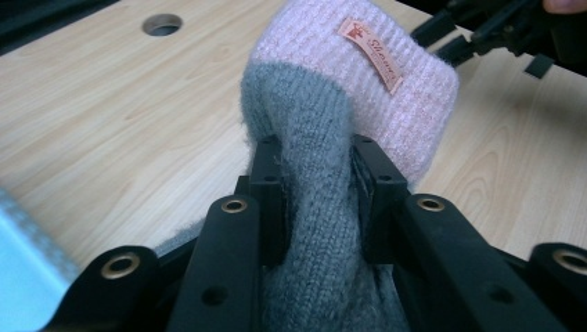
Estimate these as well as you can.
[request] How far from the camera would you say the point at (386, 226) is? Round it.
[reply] 0.08 m
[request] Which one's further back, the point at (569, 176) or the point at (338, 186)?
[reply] the point at (569, 176)
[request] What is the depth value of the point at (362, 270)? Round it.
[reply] 0.09 m
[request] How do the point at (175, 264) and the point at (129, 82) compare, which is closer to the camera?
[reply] the point at (175, 264)
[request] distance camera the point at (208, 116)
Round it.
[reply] 0.30 m
